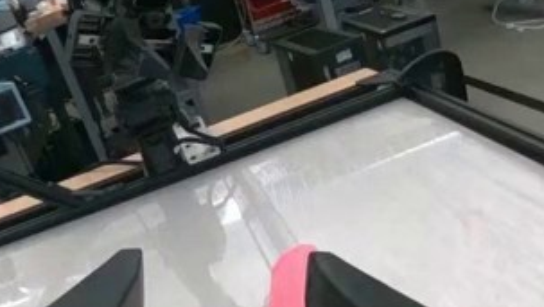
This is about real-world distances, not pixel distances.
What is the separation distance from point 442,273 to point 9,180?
59.9cm

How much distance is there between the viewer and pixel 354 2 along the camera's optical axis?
330.3cm

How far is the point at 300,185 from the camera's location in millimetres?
723

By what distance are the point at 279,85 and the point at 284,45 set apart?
67.6 centimetres

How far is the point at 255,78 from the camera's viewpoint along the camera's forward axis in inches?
136.52

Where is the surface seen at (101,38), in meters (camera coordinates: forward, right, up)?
(0.604, -0.183, 0.123)

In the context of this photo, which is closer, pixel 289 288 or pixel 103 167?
pixel 289 288

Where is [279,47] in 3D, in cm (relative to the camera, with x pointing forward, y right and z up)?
(260.3, 2.1, 46.4)

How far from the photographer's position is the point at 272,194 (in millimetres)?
723

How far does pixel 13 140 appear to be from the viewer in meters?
2.498

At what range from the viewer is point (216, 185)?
0.783 meters

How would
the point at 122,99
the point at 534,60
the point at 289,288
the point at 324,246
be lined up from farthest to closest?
the point at 534,60 → the point at 122,99 → the point at 324,246 → the point at 289,288

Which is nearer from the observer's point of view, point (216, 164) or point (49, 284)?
point (49, 284)

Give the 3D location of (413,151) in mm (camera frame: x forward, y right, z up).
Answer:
(724, 164, 1)

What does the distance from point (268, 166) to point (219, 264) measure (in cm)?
21.4

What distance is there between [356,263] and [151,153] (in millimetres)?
382

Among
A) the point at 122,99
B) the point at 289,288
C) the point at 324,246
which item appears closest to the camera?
the point at 289,288

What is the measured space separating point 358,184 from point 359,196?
2.9 centimetres

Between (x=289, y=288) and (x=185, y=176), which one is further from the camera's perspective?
(x=185, y=176)

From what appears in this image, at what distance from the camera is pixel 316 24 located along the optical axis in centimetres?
329.1

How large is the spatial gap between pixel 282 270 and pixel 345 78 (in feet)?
1.833

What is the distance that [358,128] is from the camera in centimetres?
82.8

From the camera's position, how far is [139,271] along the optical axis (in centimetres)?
9.5
